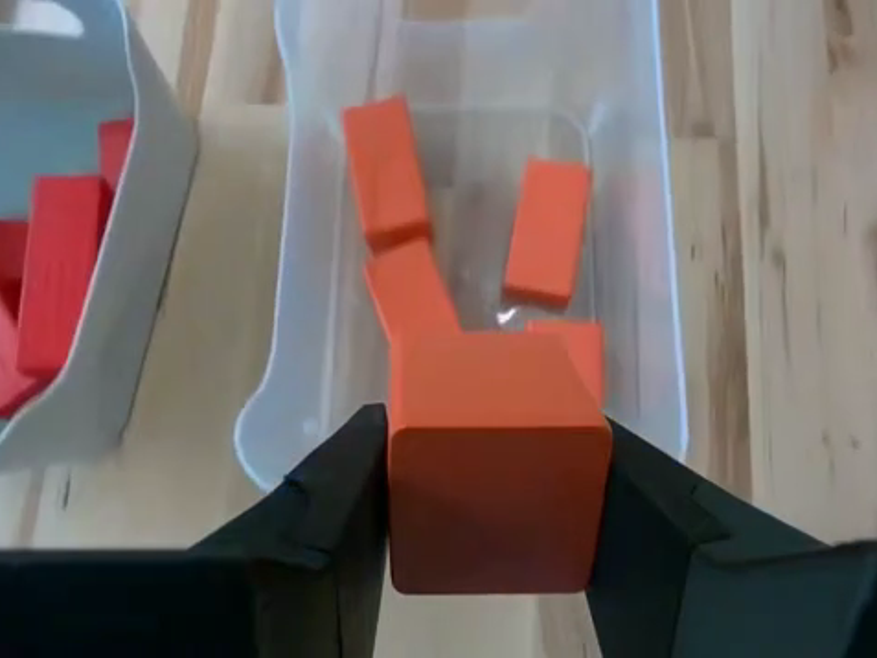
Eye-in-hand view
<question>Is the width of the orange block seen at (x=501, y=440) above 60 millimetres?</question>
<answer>no</answer>
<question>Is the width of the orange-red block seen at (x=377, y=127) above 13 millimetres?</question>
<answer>yes</answer>
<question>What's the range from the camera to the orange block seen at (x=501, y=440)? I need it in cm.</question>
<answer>Around 8 centimetres.</answer>
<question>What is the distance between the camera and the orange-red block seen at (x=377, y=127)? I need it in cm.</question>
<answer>I'd estimate 26 centimetres.</answer>
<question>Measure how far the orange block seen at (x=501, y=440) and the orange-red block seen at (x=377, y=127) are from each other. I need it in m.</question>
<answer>It's about 0.21 metres.</answer>
